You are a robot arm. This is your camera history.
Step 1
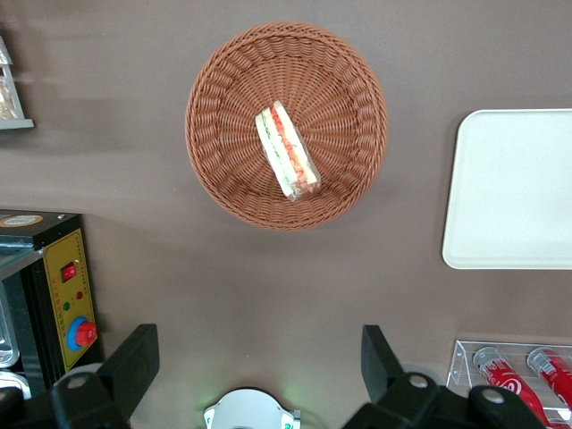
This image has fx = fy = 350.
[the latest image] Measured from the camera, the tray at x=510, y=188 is 22 in away.
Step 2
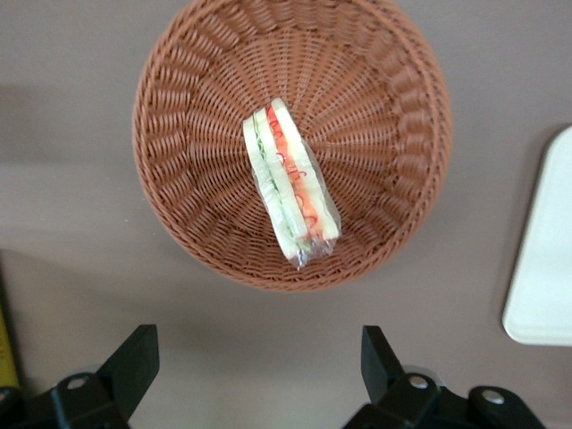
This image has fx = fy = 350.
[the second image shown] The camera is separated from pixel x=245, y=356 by 18 in.
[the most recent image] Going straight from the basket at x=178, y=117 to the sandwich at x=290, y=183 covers 6 in.
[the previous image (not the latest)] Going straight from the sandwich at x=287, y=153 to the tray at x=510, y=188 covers 15 in.
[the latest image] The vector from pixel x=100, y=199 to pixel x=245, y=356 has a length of 11 in.
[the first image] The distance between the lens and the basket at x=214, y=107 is 21 in.
